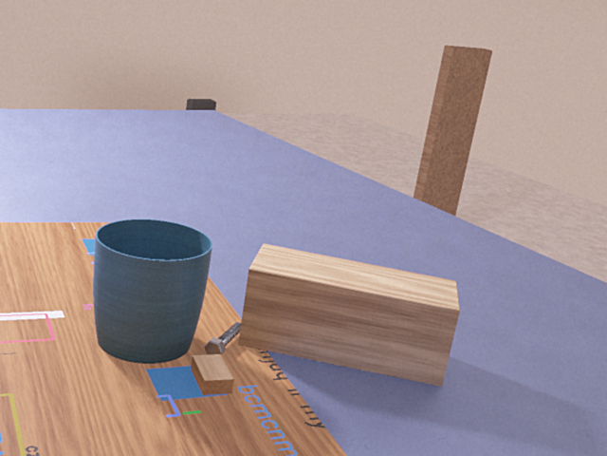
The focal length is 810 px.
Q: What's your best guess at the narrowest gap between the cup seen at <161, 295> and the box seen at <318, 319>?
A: Roughly 3.5 cm
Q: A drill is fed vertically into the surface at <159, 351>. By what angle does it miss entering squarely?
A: Roughly 80°
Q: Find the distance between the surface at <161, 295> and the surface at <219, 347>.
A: Roughly 8.0 cm
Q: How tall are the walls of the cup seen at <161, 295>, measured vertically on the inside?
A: Roughly 9.1 cm
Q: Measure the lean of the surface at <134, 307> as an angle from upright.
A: Roughly 4°
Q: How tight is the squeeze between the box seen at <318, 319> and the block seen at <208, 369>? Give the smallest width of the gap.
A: Roughly 4.8 cm
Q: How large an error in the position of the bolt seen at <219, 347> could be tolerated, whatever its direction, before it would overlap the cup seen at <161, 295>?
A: Roughly 1.2 cm
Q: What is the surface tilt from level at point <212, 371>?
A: Roughly 0°
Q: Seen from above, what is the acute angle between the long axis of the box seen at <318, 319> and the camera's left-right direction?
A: Roughly 8°
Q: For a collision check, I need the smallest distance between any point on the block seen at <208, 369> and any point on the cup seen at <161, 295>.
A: Roughly 1.7 cm
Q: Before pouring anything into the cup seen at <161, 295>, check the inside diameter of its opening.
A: Roughly 9.6 cm
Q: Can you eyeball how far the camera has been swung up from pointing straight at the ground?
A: Roughly 72°
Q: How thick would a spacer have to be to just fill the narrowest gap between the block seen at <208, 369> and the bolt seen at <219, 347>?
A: Roughly 1.3 cm
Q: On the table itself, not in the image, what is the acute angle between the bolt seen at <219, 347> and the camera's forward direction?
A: Roughly 16°
